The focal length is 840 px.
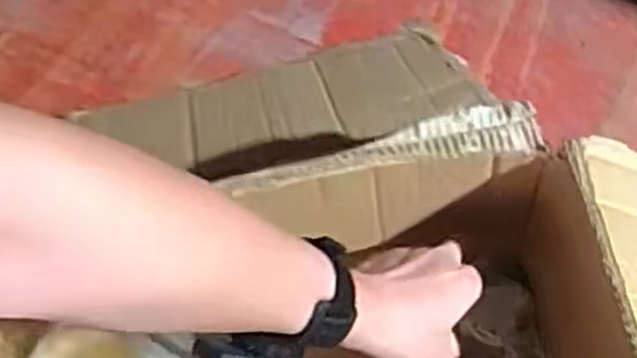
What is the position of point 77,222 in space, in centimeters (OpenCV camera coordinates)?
(-9.1, 1.7, 33.9)

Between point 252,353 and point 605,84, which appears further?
point 605,84

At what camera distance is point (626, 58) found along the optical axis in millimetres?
853

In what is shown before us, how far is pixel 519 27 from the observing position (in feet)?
2.907

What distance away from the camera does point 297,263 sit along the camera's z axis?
1.476 ft

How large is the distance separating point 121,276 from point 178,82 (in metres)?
0.561

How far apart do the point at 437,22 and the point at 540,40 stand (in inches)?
4.46

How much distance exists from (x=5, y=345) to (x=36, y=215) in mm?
307

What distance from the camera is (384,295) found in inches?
21.46

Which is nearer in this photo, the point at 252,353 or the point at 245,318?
the point at 245,318

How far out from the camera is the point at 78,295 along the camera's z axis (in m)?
0.359

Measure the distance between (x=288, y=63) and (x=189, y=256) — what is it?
535 millimetres

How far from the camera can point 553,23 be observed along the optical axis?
881 mm

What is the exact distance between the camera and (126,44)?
0.921 meters

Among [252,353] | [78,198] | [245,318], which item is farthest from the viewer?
[252,353]

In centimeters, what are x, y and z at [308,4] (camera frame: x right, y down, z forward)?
(-0.9, -19.0, 92.6)

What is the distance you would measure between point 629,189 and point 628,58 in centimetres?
32.1

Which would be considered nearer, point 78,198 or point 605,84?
point 78,198

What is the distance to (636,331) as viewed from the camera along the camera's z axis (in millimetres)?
502

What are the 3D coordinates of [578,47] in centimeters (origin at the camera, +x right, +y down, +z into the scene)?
(27.6, -14.0, 86.5)

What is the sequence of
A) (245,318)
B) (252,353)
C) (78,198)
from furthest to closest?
1. (252,353)
2. (245,318)
3. (78,198)

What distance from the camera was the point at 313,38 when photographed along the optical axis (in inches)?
36.21

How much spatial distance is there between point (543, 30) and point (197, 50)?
0.371 m
